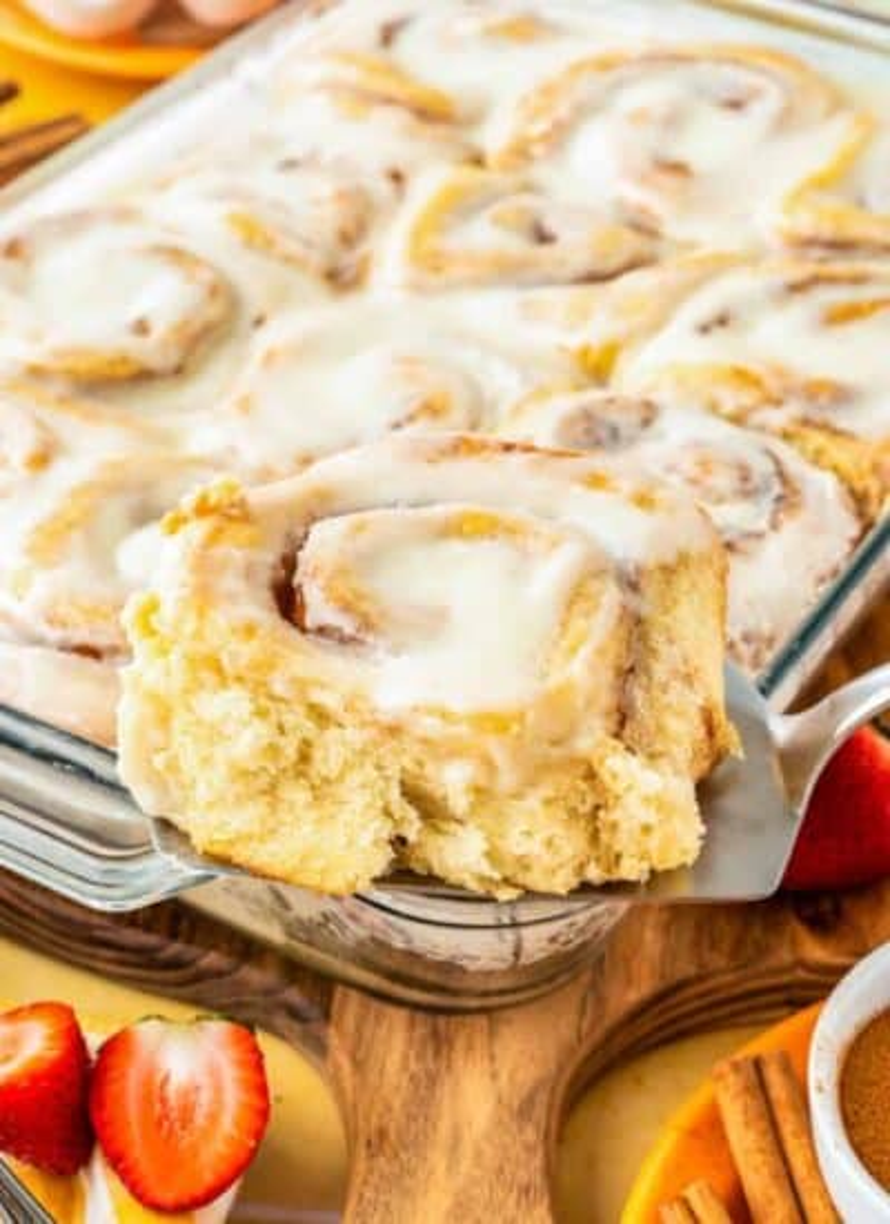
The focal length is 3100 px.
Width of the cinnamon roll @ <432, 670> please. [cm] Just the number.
8.8

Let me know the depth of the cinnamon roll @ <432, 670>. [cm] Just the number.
45.4

